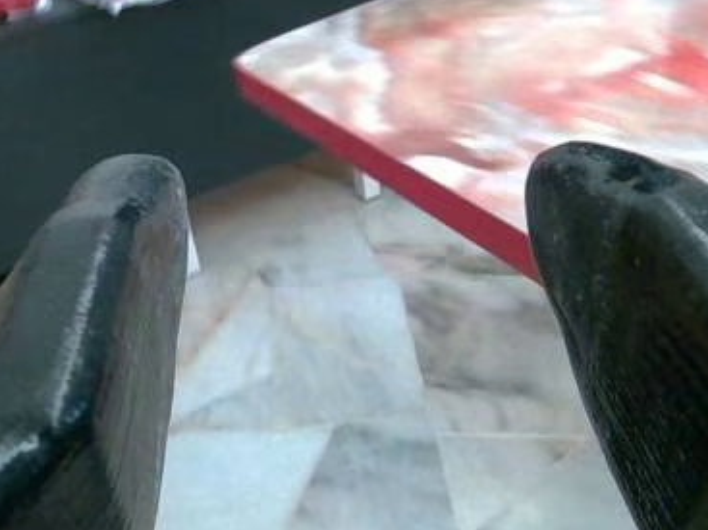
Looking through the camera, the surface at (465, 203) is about two hundred ninety-three millimetres away.
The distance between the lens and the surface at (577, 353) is eighty-nine millimetres.
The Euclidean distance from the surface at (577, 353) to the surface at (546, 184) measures twenty-one millimetres.
